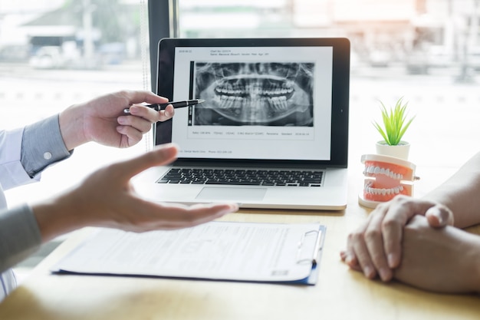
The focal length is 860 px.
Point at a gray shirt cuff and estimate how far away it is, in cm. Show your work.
Pixel: (42, 146)
Edges: (30, 176), (56, 114)
Span in the image = sqrt((56 - 30)^2 + (176 - 114)^2) = 67 px
True span: about 10.1 cm
Depth = focal length * true span / span in the image = 860 * 10.1 / 67 = 129.6 cm
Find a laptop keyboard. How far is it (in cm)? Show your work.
Pixel: (243, 177)
Edges: (163, 176), (321, 179)
Span in the image = sqrt((321 - 163)^2 + (179 - 176)^2) = 158 px
True span: about 24.4 cm
Depth = focal length * true span / span in the image = 860 * 24.4 / 158 = 132.8 cm
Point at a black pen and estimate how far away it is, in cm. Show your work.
Pixel: (173, 103)
Edges: (123, 110), (204, 100)
Span in the image = sqrt((204 - 123)^2 + (110 - 100)^2) = 82 px
True span: about 12.2 cm
Depth = focal length * true span / span in the image = 860 * 12.2 / 82 = 128.0 cm
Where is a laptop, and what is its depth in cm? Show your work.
Pixel: (254, 123)
Edges: (153, 133), (348, 113)
Span in the image = sqrt((348 - 153)^2 + (133 - 113)^2) = 196 px
True span: about 31.8 cm
Depth = focal length * true span / span in the image = 860 * 31.8 / 196 = 139.5 cm
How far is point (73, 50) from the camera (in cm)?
175.1
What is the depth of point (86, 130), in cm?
129.9
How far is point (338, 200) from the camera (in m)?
1.219
